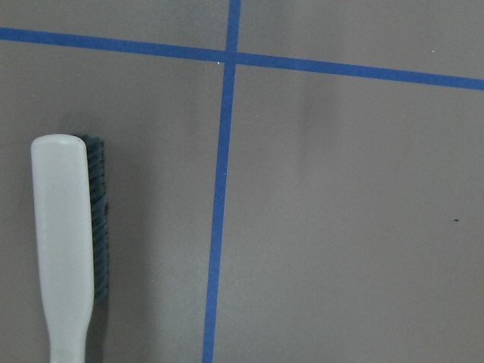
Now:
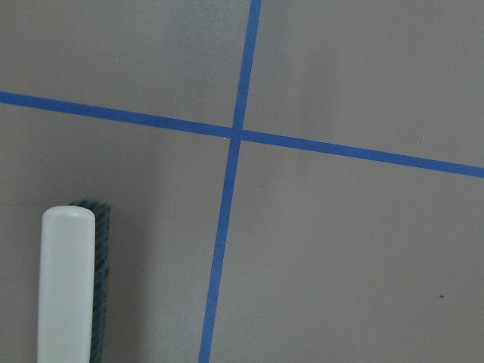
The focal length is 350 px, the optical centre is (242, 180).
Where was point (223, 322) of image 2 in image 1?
[229, 255]
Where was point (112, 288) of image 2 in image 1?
[113, 225]
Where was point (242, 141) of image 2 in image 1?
[237, 65]
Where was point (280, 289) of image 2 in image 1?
[286, 219]
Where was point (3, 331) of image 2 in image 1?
[8, 273]
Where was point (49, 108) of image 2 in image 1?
[31, 40]
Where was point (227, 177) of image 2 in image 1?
[223, 104]
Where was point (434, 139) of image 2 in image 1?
[445, 52]
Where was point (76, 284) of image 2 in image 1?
[72, 214]
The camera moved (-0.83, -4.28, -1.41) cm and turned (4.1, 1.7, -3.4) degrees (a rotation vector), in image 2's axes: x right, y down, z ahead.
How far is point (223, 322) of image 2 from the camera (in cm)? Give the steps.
In image 1: (229, 255)
Lens distortion: small
With the camera's turn undone = (229, 255) rotated by (-4.1, -1.7, 3.4) degrees = (213, 281)
Parallax in y = 281 − 322 = -41 px
Pixels from centre = 281 − 180 = 101 px
Depth = (focal length × move down − pixels from centre × move ahead) / parallax = (350 × (-4.28) − 101 × (-1.41)) / (-41) = (-1498 − (-142.41)) / (-41) = -1355.59 / (-41) = 33.1 cm
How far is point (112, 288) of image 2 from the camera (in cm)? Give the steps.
In image 1: (113, 225)
Lens distortion: small
With the camera's turn undone = (113, 225) rotated by (-4.1, -1.7, 3.4) degrees = (96, 243)
Parallax in y = 243 − 288 = -45 px
Pixels from centre = 243 − 180 = 63 px
Depth = (focal length × move down − pixels from centre × move ahead) / parallax = (350 × (-4.28) − 63 × (-1.41)) / (-45) = (-1498 − (-88.83)) / (-45) = -1409.17 / (-45) = 31.3 cm
